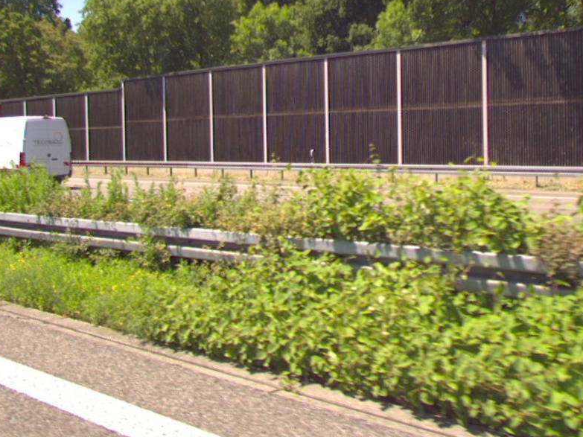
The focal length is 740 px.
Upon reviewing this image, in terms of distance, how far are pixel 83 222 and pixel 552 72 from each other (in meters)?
20.9

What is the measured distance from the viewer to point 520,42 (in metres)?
26.2

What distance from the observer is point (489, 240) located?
532 centimetres

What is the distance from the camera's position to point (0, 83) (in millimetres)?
56893

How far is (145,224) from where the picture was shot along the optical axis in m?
7.94

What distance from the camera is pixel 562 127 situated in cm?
2535

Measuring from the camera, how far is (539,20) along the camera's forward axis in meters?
30.4

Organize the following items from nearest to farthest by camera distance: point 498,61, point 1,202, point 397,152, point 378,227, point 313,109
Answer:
point 378,227 → point 1,202 → point 498,61 → point 397,152 → point 313,109

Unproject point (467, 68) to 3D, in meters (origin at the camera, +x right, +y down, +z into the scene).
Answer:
(6.76, -5.55, 27.71)

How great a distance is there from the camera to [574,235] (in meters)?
4.93

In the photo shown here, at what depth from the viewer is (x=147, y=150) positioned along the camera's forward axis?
42404mm

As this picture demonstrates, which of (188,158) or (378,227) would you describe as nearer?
(378,227)

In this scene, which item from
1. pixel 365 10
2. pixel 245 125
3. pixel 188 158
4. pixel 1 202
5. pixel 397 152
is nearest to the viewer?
pixel 1 202

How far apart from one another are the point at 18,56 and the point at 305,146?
29005 millimetres

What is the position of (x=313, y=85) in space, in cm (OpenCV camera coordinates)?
(99, -587, 3332)

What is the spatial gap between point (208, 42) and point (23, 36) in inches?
752

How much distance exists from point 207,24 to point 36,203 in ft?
119

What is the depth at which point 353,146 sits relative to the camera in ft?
105

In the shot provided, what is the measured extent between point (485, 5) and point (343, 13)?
1672cm

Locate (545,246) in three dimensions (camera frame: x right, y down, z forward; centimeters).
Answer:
(166, 18, 478)

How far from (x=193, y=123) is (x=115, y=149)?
14.3 metres

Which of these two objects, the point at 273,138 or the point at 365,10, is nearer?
the point at 273,138

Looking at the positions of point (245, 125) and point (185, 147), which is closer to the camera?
point (245, 125)
